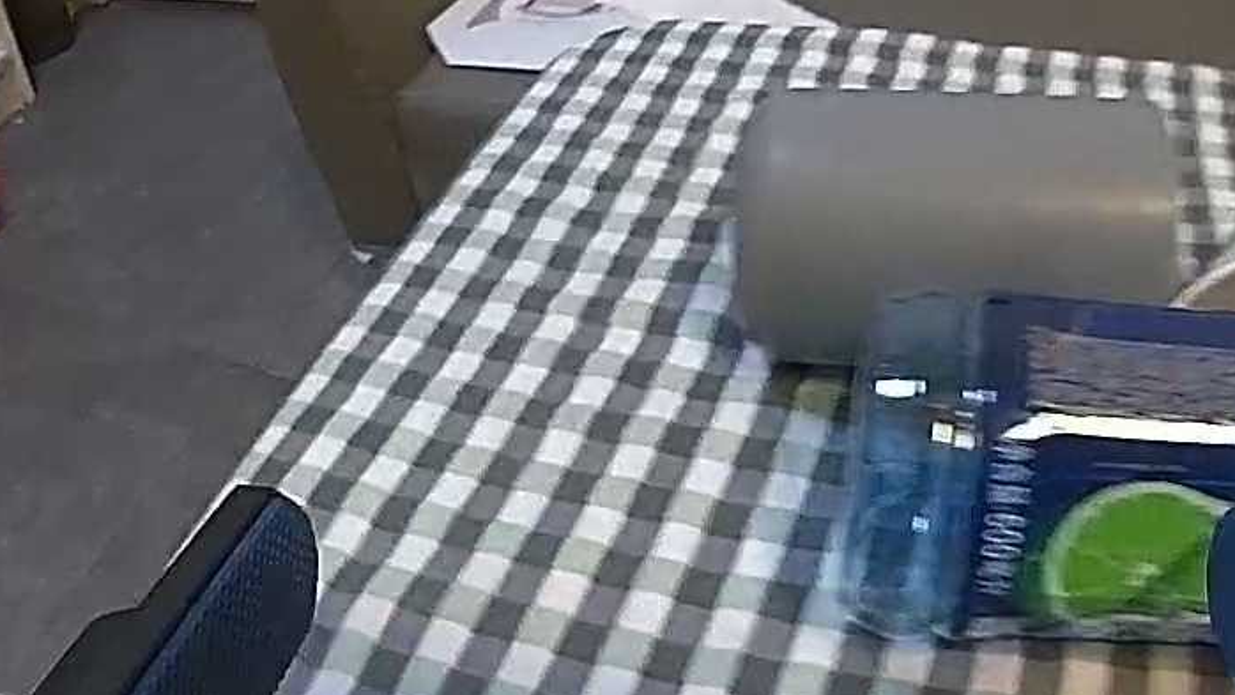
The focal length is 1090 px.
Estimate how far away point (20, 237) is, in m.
1.203
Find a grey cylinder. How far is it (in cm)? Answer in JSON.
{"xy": [873, 197], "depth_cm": 24.3}
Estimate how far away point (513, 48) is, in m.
0.866
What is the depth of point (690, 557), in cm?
23.2
